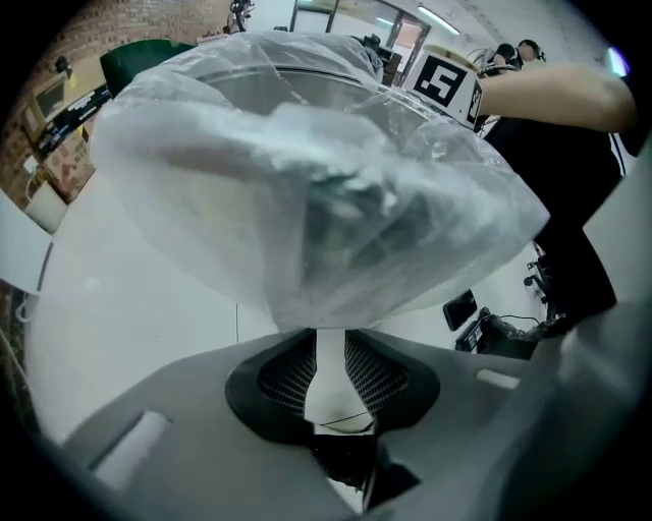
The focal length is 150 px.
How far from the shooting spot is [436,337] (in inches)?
12.73

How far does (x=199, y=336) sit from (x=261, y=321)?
130 mm

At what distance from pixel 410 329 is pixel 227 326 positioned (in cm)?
39.1

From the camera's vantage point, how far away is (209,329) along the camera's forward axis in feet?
0.756

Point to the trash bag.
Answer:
(306, 192)

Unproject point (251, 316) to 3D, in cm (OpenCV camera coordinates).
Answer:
(-14.3, 11.5, 25.8)

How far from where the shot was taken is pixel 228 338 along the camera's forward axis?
23.2cm

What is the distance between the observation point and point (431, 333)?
326 mm

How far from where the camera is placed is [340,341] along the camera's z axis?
0.276 meters

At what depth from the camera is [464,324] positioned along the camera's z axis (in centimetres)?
35.2

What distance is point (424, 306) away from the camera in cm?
35.3

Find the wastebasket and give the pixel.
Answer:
(267, 73)

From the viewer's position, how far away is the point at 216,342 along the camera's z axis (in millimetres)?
223

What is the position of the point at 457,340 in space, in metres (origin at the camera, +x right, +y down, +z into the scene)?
(0.364, 0.240, 0.323)
